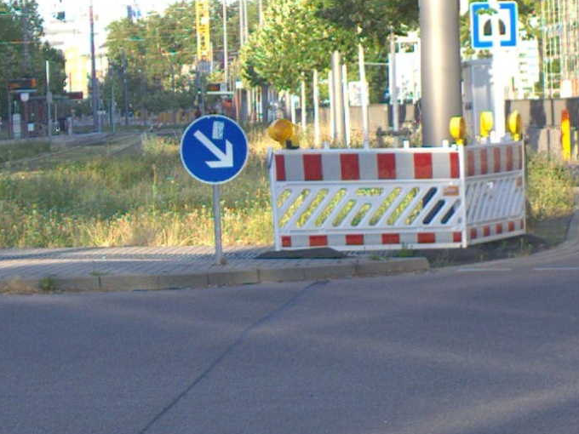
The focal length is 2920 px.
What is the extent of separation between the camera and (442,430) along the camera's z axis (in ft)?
45.0

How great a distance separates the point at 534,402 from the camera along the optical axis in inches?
588

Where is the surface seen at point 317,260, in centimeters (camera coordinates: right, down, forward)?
(24, 38, 2578)

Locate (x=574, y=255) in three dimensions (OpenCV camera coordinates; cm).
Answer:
(271, 36, 2803)

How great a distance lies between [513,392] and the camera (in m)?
15.5

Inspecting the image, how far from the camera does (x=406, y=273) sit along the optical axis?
25723 mm

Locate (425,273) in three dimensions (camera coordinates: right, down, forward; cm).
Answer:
(119, 50, 2582)

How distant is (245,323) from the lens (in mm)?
20624

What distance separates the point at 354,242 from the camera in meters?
27.1

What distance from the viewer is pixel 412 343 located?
60.5ft

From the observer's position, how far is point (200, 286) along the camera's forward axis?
2449 cm

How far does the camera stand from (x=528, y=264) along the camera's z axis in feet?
89.6
